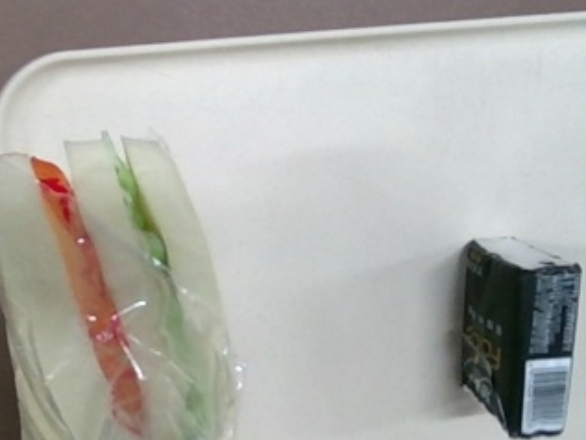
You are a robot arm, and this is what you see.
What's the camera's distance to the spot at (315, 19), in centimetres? 30.6
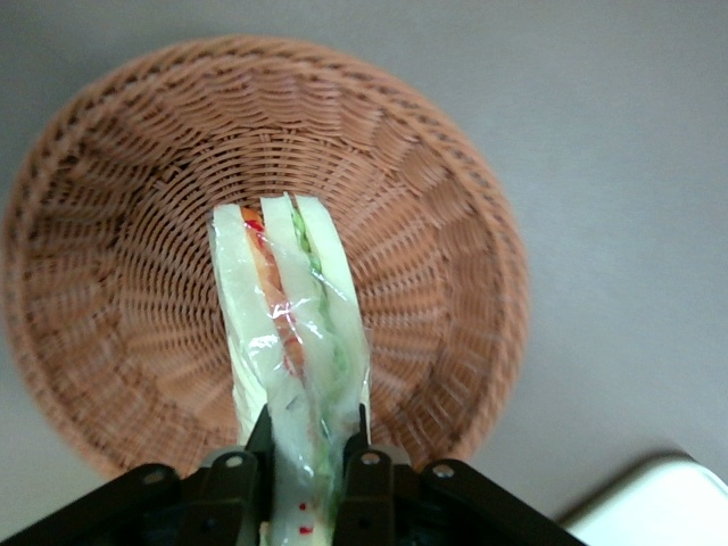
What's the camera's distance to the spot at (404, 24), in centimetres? 24.9
